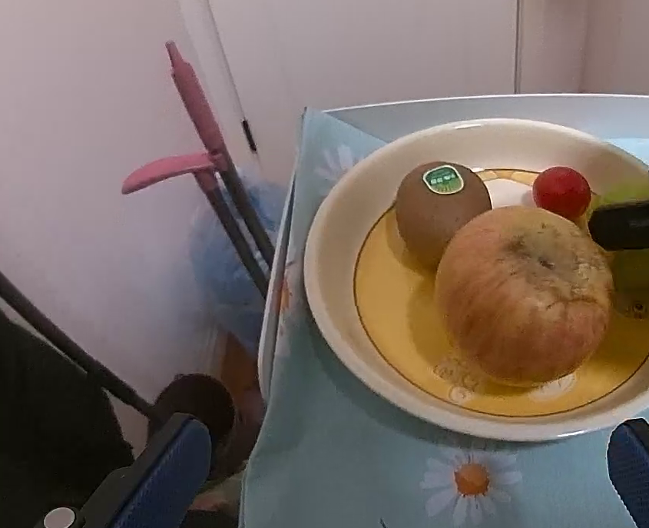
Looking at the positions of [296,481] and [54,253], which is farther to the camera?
[54,253]

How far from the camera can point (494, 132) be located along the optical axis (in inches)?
10.45

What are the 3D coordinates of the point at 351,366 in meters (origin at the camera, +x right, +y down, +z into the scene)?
(0.010, 0.039, 0.177)

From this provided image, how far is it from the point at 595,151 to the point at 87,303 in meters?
0.724

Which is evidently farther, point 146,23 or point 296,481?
point 146,23

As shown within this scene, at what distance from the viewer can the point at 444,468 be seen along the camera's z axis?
176mm

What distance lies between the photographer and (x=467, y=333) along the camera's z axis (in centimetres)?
15.7

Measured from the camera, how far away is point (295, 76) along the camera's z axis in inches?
46.29

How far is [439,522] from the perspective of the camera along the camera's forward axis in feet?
0.529

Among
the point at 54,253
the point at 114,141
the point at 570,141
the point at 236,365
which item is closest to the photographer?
the point at 570,141

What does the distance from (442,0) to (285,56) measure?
414mm

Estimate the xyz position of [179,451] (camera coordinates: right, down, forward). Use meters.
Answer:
(-0.034, 0.040, 0.096)

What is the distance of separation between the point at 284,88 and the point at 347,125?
3.258 feet

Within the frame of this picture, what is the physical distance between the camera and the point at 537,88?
3.689ft

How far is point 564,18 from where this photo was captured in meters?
0.951

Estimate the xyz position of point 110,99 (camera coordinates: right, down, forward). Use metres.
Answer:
(-0.408, -0.301, 0.777)

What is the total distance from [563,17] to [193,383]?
1.168m

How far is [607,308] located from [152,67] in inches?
39.86

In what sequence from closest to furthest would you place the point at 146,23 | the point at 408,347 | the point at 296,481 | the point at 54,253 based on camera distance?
the point at 296,481
the point at 408,347
the point at 54,253
the point at 146,23

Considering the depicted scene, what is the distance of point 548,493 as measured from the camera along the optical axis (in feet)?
0.512

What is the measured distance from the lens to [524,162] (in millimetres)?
266

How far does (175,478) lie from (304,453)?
4.11 inches

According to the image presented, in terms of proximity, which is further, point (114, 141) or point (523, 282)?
point (114, 141)
